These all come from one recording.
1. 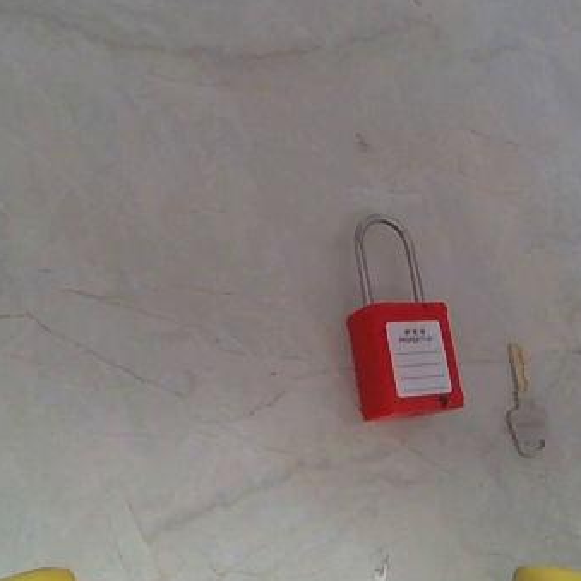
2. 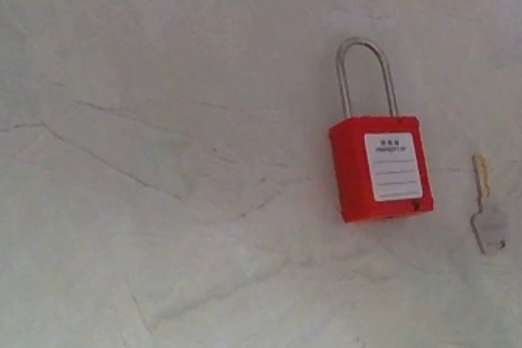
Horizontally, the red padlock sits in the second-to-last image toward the right.
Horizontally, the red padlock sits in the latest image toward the right.
